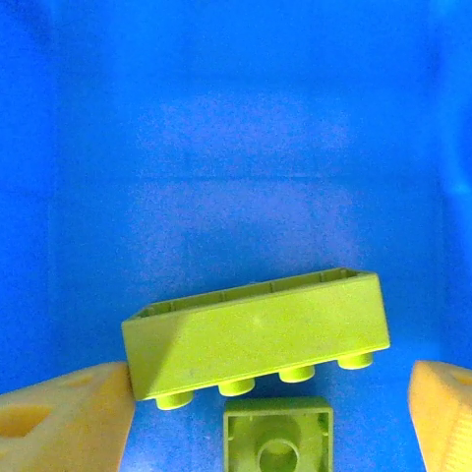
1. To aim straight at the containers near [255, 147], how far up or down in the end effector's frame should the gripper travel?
Up: 0.043 metres
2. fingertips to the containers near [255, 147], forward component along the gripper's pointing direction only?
0.059 metres
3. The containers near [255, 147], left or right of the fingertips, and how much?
Left: 0.005 metres
